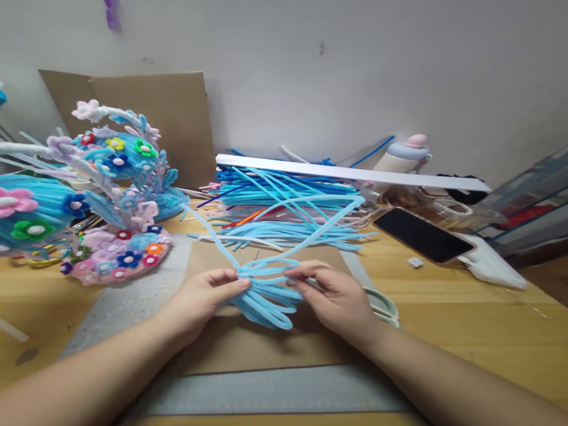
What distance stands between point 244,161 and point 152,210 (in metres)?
0.270

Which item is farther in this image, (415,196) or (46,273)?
(415,196)

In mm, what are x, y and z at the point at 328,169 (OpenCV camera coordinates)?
(104, -147, 510)

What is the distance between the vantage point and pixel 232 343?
238mm

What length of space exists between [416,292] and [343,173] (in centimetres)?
34.5

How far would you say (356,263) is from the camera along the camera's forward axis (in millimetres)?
407

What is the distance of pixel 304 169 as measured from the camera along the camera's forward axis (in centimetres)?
49.0

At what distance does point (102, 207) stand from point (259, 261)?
28.4cm

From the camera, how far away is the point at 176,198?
0.403 meters

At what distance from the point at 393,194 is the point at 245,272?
0.589 metres

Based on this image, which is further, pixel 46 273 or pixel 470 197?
pixel 470 197

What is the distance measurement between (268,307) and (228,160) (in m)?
0.400

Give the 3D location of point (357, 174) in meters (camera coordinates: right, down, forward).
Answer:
(0.172, -0.128, 0.515)

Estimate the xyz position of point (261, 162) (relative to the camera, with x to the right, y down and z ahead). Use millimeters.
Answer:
(-60, -172, 476)

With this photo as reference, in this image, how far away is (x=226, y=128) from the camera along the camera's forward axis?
0.436 meters

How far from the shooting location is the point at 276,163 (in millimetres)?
484

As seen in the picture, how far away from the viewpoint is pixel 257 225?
1.310 ft

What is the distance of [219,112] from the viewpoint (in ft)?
1.323

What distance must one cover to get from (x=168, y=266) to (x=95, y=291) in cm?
11.2

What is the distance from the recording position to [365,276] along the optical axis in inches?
15.25
